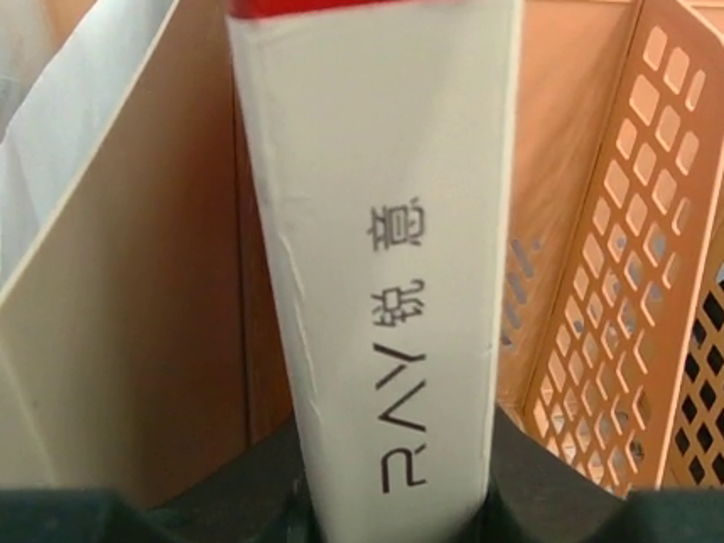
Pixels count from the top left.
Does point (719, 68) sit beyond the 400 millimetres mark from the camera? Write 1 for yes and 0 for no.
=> 0
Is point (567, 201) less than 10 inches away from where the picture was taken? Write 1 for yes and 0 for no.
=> 0
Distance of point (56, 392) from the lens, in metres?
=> Around 0.083 metres.
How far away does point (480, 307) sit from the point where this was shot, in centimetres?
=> Around 6.9 centimetres.
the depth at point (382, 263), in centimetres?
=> Around 6.4 centimetres.
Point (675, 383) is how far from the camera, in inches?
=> Around 10.5 inches.
